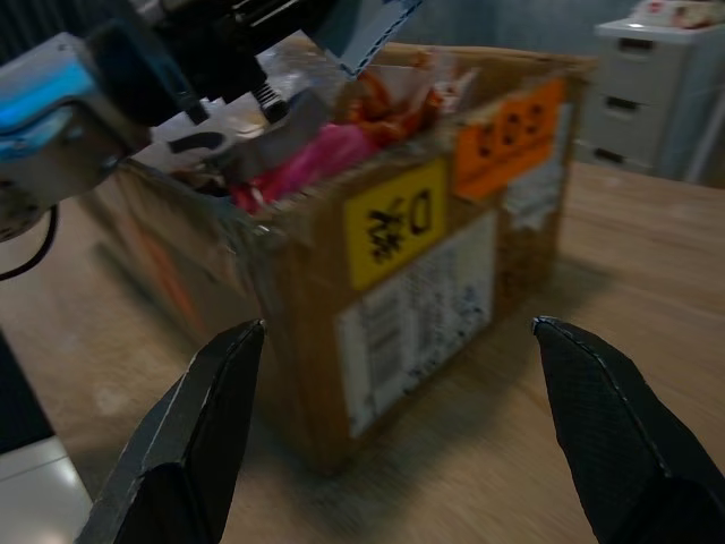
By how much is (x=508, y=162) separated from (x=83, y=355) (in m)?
0.317

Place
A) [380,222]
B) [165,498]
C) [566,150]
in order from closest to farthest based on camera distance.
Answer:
[165,498], [380,222], [566,150]

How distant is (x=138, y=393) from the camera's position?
0.969 ft

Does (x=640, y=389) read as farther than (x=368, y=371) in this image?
No

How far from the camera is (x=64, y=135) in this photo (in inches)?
7.81

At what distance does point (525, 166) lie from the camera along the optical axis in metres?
0.244

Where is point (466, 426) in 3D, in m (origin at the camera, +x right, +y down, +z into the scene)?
(0.055, 0.085, 0.242)

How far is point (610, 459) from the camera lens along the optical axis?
0.249ft

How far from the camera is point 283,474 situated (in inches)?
9.05

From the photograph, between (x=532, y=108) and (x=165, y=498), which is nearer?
(x=165, y=498)

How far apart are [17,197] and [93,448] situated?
0.148 meters

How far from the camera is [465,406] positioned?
0.253m

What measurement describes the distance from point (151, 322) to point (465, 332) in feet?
0.790

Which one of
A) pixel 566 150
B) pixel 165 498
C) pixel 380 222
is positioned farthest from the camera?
pixel 566 150

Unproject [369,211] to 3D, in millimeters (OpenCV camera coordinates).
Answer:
(3, -21, 180)

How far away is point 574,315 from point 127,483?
29.5 cm

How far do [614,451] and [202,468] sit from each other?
0.066 m

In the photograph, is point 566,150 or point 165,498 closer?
point 165,498

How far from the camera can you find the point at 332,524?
0.205 meters

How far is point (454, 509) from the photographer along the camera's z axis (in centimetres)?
20.6

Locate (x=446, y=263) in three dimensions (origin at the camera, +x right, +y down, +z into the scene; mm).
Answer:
(42, -1, 230)

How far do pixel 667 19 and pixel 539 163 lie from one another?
3.201ft

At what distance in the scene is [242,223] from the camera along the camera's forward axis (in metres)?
0.153
